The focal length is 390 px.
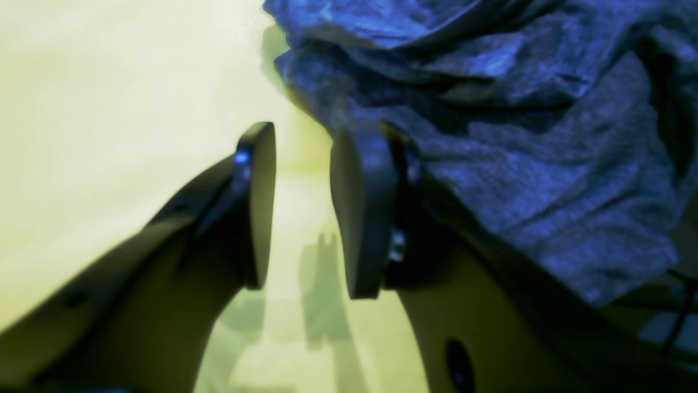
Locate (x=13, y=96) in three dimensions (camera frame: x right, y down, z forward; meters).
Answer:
(-0.160, -0.047, 0.170)

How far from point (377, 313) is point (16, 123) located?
0.639 feet

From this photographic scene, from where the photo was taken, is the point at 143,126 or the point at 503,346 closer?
the point at 503,346

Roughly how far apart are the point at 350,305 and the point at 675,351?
169mm

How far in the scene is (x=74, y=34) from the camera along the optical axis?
179 millimetres

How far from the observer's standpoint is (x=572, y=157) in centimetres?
18.8

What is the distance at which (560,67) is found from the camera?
6.53 inches

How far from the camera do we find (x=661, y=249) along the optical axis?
7.85 inches

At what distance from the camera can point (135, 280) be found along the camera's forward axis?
59 millimetres

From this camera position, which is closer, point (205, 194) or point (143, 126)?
point (205, 194)

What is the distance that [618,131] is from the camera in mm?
193

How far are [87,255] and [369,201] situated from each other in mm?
151

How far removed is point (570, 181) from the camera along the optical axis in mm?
185

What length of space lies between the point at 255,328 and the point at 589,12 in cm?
20.7

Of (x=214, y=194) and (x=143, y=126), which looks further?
(x=143, y=126)

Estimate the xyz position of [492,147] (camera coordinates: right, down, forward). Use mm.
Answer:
(66, -23, 183)

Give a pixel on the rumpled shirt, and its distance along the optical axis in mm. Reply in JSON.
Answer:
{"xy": [503, 81], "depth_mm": 162}

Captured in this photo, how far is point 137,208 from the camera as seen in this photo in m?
0.176
